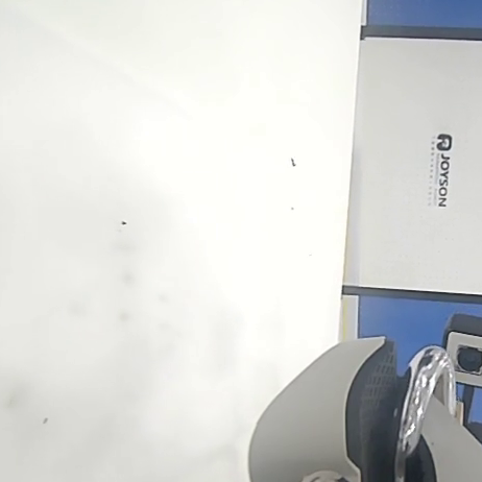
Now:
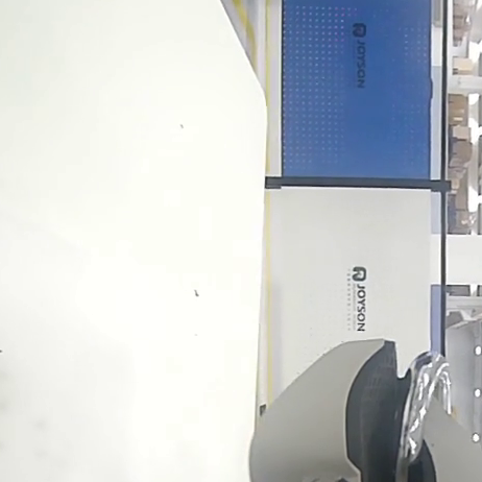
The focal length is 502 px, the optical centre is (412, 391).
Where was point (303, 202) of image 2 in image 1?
[390, 56]
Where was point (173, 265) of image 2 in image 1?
[272, 129]
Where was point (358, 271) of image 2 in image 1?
[443, 139]
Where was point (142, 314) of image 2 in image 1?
[244, 184]
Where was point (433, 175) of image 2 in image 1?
out of view
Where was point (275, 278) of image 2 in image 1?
[354, 143]
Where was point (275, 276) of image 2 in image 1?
[355, 142]
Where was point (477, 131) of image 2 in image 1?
out of view
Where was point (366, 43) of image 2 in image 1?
out of view
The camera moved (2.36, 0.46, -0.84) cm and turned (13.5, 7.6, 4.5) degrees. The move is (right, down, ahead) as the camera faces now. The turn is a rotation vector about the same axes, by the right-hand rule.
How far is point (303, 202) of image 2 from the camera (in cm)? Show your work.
In image 1: (390, 56)
Lens distortion: too large to triangulate
Depth by eye ≈ 280.6 cm
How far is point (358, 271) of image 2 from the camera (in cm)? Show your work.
In image 1: (443, 139)
Lens distortion: small
Corrected for the turn = (443, 139) rotated by (-13.5, -7.6, -4.5) degrees = (362, 274)
Parallax in x = 362 − 358 = 4 px, too small to triangulate
Depth by eye ≈ 282.7 cm
